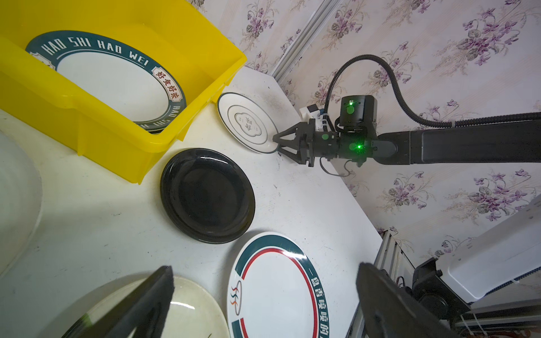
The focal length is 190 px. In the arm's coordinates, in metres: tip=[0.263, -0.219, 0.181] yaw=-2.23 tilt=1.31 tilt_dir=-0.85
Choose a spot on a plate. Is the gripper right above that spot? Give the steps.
Plate: at (277, 304)
Spot straight below the gripper: (167, 325)
Error right in the image: about 0.146 m
Error up in the image: about 0.032 m
Image right, in the arm's axes = (cos(yaw), sin(yaw)) = (cos(-2.23), sin(-2.23)) = (-0.612, -0.790)
Image up, in the arm's axes = (-sin(yaw), cos(yaw)) = (0.790, -0.612)
Move = error right * image right + error up * image up = 0.146 * (-0.612, -0.790) + 0.032 * (0.790, -0.612) = (-0.064, -0.135) m
New position = tip + move = (0.263, -0.219) + (-0.064, -0.135) = (0.199, -0.354) m
Distance to move = sqrt((-0.064)^2 + (-0.135)^2) = 0.149 m
Lined up (within 0.02 m)? 0.149 >= 0.02, so no
